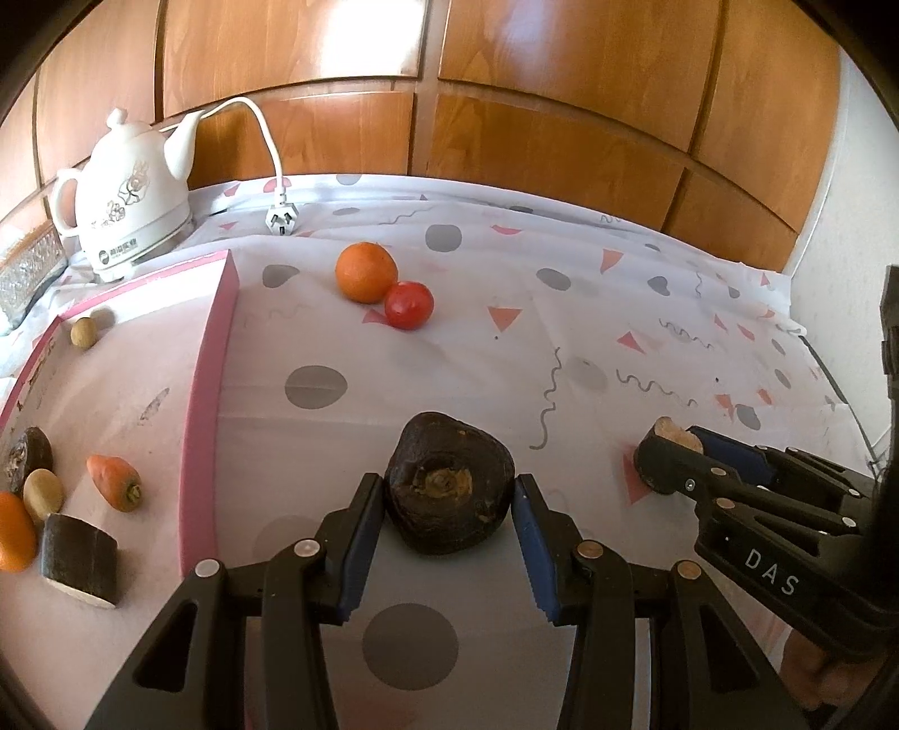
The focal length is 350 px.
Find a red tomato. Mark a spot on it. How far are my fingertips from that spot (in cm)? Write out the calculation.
Where the fingertips would meet: pixel (445, 480), depth: about 13.1 cm
Red tomato: pixel (410, 300), depth: about 18.7 cm
Forward = object depth - fingertip depth = 18.7 - 13.1 = 5.6 cm
Right of the fingertips: about -2.0 cm
Down from the fingertips: about -8.5 cm
Distance = sqrt(forward^2 + right^2 + down^2) = sqrt(5.6^2 + (-2.0)^2 + (-8.5)^2) = 10.4 cm
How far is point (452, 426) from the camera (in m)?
0.12
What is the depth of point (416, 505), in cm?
10.7
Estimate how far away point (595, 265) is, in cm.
28.9
